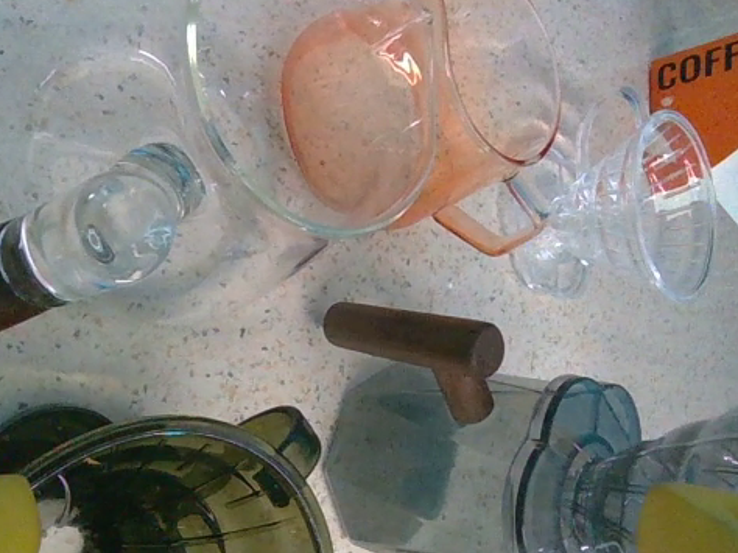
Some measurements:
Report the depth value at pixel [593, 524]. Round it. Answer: That's 20 cm.
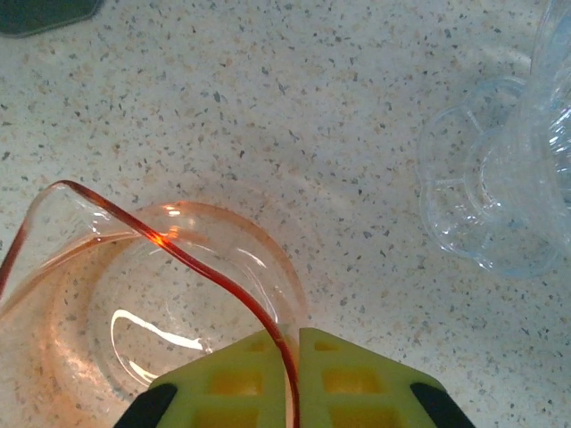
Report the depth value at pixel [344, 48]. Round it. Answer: That's 17 cm.
